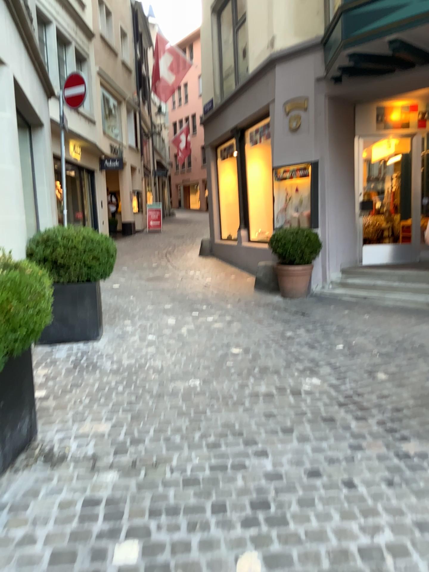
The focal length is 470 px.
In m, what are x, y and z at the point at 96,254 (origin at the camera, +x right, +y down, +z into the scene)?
(-1.16, -0.25, 4.67)

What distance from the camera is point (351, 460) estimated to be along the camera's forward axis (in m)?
2.43

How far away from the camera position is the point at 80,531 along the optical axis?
1.88 metres

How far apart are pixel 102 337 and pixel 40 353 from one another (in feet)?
2.19

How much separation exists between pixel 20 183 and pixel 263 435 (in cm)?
332

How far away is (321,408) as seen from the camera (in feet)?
9.98

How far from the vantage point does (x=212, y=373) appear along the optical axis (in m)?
3.70

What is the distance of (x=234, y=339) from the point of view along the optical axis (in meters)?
4.60

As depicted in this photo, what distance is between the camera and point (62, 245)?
4582 mm

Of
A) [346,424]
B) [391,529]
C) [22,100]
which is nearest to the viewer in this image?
[391,529]

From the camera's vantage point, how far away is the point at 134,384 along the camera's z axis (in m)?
3.48

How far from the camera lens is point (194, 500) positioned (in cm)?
209

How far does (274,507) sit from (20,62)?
190 inches

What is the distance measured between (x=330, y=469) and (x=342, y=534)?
18.8 inches

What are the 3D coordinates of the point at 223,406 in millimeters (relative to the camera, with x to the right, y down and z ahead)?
(64, 828, 3076)

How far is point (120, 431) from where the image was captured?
2740 mm

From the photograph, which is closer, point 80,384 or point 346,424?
point 346,424

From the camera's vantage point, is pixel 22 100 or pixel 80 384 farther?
pixel 22 100

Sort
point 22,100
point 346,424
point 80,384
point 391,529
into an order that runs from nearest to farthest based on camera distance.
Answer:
point 391,529
point 346,424
point 80,384
point 22,100

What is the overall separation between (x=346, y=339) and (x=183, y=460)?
8.45ft

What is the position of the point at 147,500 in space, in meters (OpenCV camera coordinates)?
(-0.29, 0.98, 2.09)

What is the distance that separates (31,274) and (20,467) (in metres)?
0.97
